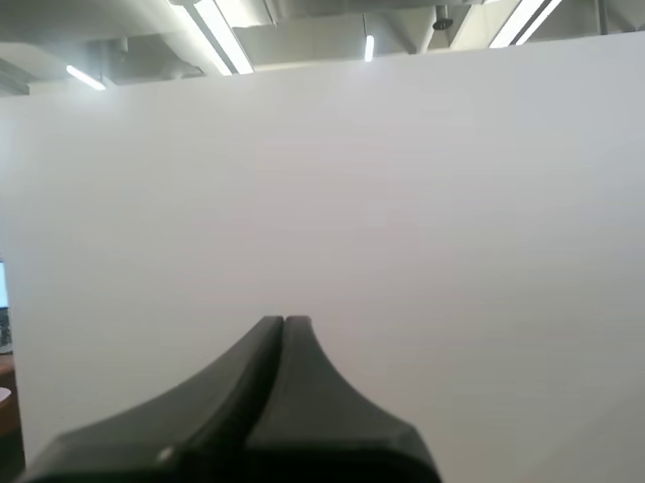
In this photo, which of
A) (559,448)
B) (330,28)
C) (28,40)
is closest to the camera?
(559,448)

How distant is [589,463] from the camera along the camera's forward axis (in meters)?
0.50

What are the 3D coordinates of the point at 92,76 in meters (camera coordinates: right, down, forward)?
(-1.913, -1.320, 3.124)

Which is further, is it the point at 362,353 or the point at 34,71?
the point at 34,71

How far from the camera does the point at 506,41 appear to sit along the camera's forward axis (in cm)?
273.9

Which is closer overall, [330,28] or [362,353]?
[362,353]

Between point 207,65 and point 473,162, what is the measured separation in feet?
11.26

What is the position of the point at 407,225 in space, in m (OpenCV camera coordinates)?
(0.101, -0.019, 0.511)

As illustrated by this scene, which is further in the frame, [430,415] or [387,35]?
[387,35]

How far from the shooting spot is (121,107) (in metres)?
0.53

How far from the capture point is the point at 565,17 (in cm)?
356.2

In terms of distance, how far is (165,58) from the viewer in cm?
326.9

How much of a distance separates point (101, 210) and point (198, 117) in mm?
184

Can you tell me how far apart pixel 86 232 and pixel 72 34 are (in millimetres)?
2755

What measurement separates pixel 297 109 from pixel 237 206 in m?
0.15

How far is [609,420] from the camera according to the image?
495mm

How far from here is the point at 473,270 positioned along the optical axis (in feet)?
1.66

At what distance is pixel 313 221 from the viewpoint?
517mm

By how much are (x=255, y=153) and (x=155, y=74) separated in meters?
3.32

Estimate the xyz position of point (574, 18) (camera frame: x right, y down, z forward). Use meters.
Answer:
(2.249, -2.040, 3.558)

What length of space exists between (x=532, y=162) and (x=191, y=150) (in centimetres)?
44.8

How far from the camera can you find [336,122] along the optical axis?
1.691 ft

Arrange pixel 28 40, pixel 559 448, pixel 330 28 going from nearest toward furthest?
pixel 559 448 < pixel 28 40 < pixel 330 28
